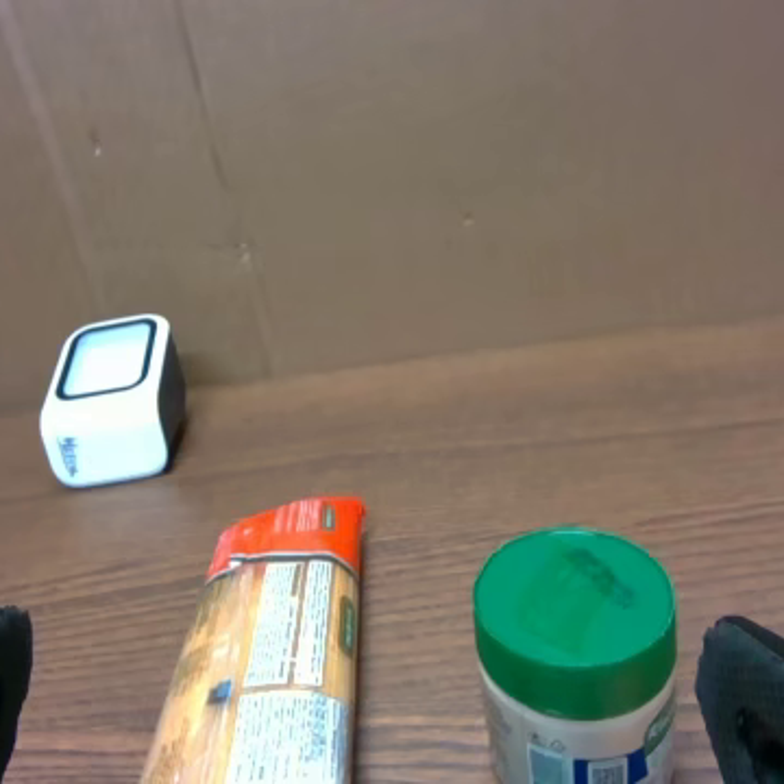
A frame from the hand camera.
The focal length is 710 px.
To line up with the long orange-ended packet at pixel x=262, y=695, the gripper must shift left.
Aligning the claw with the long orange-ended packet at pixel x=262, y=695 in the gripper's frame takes 4.1 cm left and 15.7 cm down.
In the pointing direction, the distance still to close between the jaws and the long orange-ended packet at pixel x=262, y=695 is 13.3 cm.
